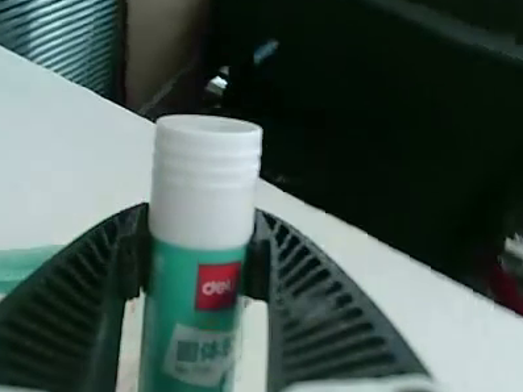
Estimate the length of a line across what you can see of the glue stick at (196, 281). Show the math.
Real size ≈ 1.9 cm
Edges: (149, 278), (239, 285)
Size in pixels = √((239 - 149)² + (285 - 278)²) = 90 px
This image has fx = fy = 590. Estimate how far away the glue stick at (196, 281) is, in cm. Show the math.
Distance from the camera = focal length · real size / size in pixels = 590 · 1.9 / 90 = 12.5 cm
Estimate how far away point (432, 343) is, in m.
0.50
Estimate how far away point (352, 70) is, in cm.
75.6
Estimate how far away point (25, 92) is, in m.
0.63
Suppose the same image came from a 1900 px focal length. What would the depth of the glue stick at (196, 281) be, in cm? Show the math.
Distance from the camera = focal length · real size / size in pixels = 1900 · 1.9 / 90 = 40.1 cm
